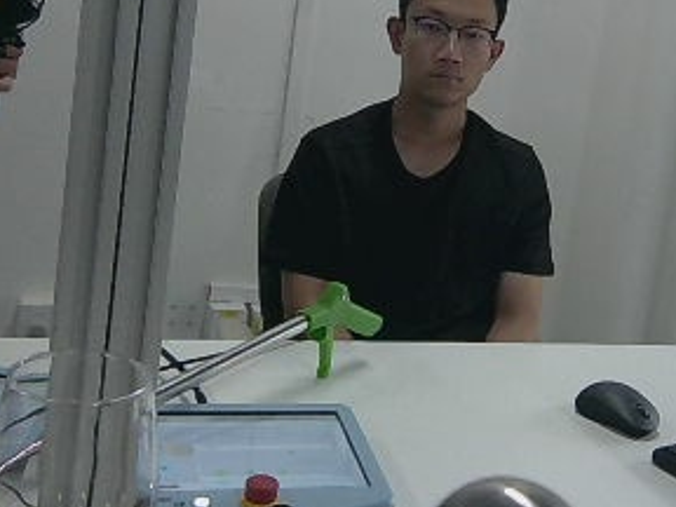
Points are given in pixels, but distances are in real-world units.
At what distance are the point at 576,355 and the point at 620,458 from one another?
342 mm

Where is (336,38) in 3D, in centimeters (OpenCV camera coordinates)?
(-0.4, -52.0, 262.2)

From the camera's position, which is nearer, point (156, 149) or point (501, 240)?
point (156, 149)

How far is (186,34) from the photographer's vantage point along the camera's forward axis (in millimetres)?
602

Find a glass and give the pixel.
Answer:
(66, 489)

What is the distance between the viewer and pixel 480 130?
6.156ft

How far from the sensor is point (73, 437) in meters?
0.483

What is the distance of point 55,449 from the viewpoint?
0.484 metres

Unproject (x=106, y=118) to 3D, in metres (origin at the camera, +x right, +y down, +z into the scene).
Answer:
(-0.126, -0.074, 0.606)

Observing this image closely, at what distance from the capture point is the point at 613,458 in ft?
3.951

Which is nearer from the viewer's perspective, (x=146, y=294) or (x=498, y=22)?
(x=146, y=294)

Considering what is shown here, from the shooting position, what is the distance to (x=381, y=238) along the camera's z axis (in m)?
1.819

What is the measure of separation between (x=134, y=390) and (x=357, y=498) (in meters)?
0.512

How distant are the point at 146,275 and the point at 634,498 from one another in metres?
0.673

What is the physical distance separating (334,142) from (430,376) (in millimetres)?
579

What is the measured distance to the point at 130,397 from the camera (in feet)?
1.595

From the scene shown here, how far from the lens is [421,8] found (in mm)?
1759
